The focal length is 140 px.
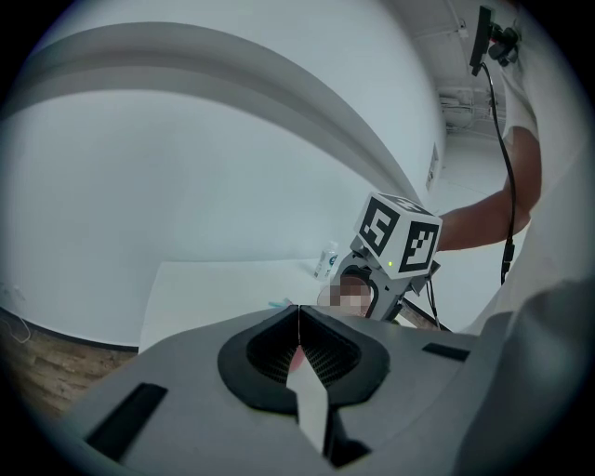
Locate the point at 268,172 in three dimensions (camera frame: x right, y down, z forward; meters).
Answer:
(-0.120, -0.261, 0.516)

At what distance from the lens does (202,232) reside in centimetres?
46.7

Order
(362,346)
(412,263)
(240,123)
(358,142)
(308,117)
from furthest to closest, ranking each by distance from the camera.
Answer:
1. (358,142)
2. (308,117)
3. (240,123)
4. (412,263)
5. (362,346)

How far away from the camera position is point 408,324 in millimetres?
423

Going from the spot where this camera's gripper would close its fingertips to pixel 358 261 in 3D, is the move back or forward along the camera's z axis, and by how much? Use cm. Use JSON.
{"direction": "forward", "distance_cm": 10.3}

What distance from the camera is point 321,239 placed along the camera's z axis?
819 millimetres

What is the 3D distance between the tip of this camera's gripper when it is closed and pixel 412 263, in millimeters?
109

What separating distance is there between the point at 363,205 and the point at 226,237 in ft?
2.869

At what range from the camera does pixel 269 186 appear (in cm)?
54.1

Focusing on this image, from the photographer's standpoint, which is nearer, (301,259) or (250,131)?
(250,131)

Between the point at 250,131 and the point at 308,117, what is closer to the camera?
the point at 250,131

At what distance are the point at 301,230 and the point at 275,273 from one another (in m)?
0.268

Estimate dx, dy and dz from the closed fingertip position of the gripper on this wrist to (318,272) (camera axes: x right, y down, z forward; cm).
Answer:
(7.9, 9.9, 48.9)

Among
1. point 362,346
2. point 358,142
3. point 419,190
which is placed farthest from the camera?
point 419,190

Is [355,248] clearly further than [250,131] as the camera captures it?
No

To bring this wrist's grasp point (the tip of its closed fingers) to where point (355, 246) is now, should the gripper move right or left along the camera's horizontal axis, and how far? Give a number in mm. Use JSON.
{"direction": "right", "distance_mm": 72}

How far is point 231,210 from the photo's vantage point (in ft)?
1.639

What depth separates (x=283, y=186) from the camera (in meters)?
0.572

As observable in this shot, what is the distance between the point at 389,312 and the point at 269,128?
2.084ft

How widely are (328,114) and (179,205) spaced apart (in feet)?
2.348

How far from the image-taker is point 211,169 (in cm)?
40.7

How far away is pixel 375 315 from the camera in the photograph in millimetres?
157

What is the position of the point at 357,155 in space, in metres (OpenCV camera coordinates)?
(0.349, -0.492, 0.726)

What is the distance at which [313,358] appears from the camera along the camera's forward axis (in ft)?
0.283

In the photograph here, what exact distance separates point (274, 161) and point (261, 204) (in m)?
0.184

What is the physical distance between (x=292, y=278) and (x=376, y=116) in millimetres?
847

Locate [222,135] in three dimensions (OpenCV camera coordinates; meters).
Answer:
(-0.258, -0.352, 0.378)
